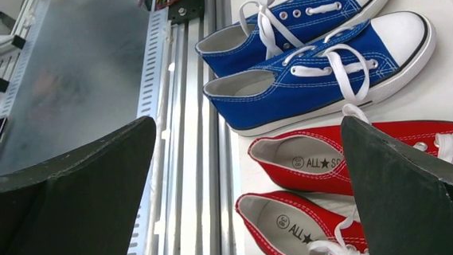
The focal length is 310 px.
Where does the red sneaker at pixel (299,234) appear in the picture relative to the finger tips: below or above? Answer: The red sneaker at pixel (299,234) appears below the finger tips in the picture.
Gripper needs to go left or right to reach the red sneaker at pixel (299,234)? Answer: That's right.
